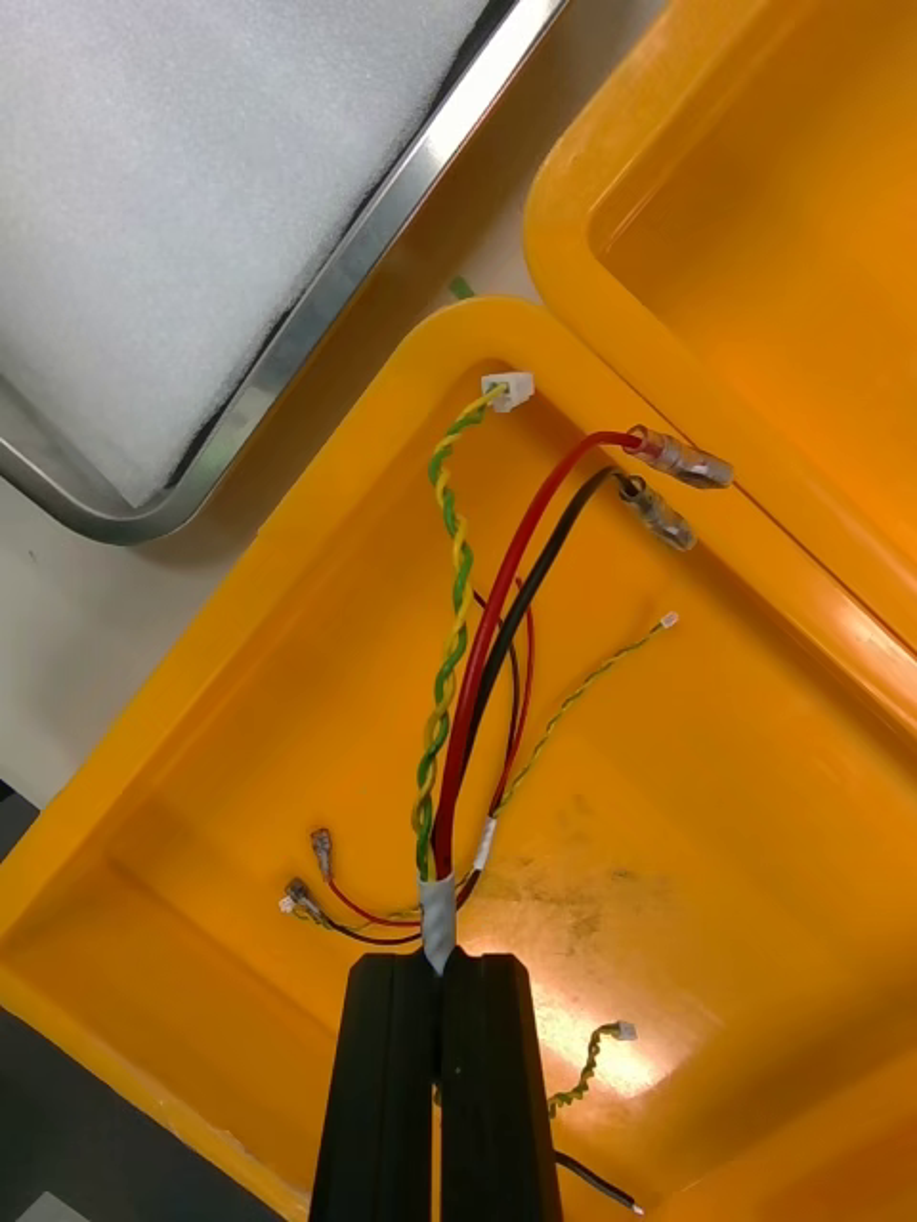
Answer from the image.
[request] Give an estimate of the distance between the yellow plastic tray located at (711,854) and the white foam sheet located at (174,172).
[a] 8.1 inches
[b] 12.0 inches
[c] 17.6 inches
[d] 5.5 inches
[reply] b
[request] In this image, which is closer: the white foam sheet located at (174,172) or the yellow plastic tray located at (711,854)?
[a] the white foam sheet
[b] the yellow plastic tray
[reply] a
